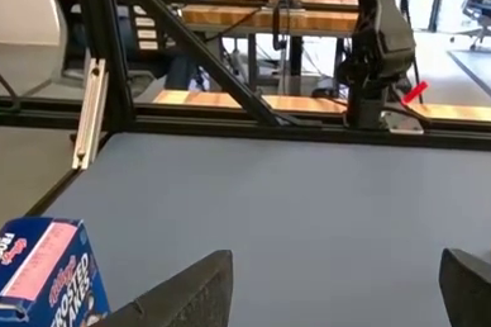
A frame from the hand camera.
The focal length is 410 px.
Q: Break down the path from the hand to the loose box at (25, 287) into its three gripper-frame parts. (Unit: cm)
A: left by 14.1 centimetres / down by 4.8 centimetres / forward by 6.6 centimetres
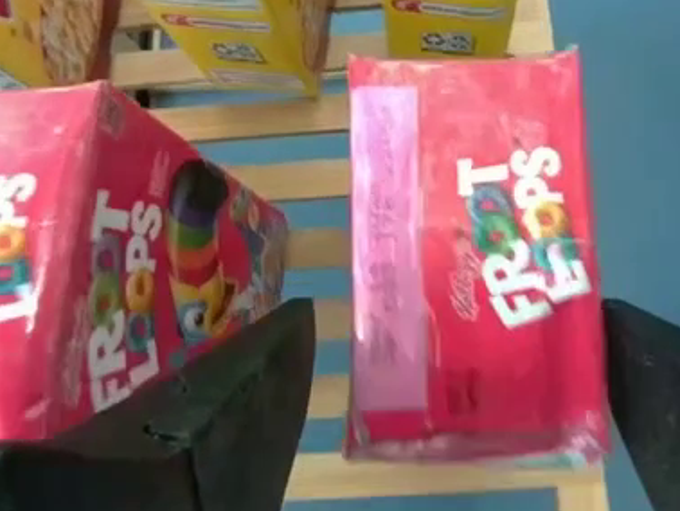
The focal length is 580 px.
Q: Break down the path from the hand to the upright red box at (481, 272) into its three gripper-frame parts. (Unit: cm)
A: right by 0.2 centimetres / up by 1.6 centimetres / back by 1.1 centimetres
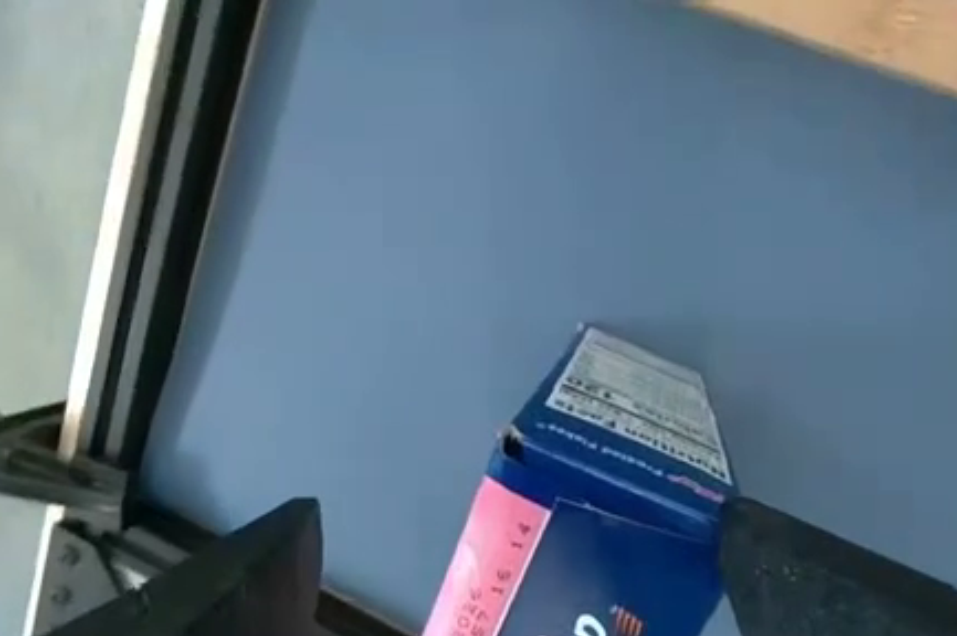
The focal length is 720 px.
Q: Break down the path from the hand to the blue cereal box at (597, 586) into its three gripper-frame parts. (Unit: cm)
A: right by 1.0 centimetres / down by 0.6 centimetres / back by 0.6 centimetres
